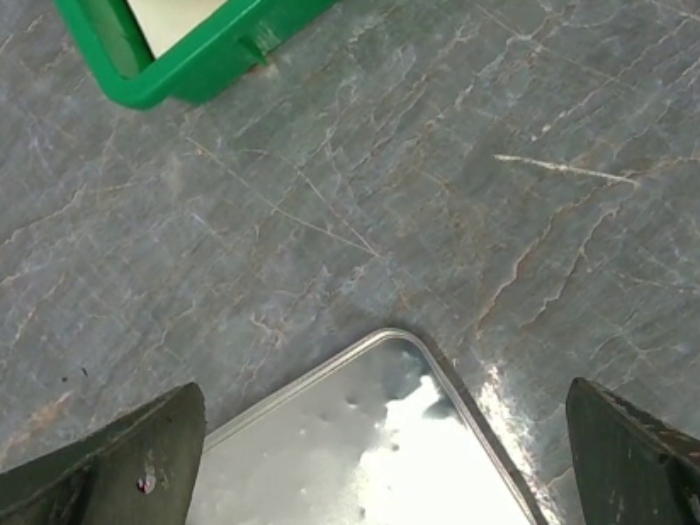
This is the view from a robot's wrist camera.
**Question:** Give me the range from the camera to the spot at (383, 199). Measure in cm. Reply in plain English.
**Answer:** Roughly 34.0 cm from the viewpoint.

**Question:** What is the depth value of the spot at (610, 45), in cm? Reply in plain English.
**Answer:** Approximately 30.8 cm.

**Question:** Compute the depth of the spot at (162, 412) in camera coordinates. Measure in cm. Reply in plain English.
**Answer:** About 12.4 cm.

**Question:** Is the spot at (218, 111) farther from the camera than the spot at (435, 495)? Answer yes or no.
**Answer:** Yes

